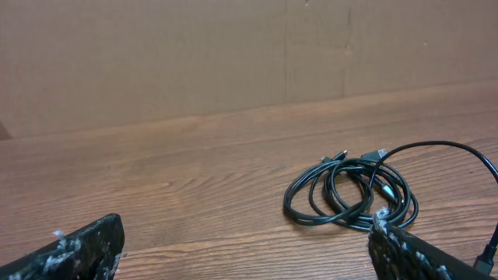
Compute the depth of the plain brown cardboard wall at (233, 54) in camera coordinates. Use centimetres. Approximately 56.9 cm
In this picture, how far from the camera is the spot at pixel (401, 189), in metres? Approximately 0.337 m
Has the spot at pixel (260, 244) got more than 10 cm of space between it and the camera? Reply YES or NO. YES
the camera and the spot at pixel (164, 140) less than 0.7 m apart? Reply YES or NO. YES
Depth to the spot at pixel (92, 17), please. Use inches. Approximately 19.9 in
